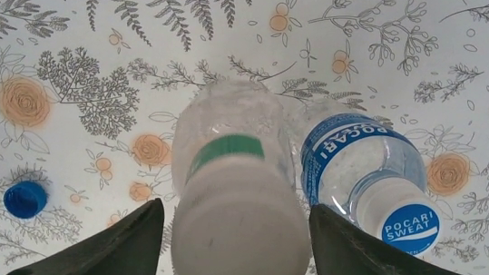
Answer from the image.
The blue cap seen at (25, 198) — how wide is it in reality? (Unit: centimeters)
Best guess: 3.4 centimeters.
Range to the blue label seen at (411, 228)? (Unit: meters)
Its depth is about 0.146 meters.
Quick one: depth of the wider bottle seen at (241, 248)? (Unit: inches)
It's 4.6 inches away.
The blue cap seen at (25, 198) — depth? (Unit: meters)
Around 0.304 meters.
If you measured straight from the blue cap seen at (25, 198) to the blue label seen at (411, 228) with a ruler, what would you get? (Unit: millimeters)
Somewhere around 300 millimeters.
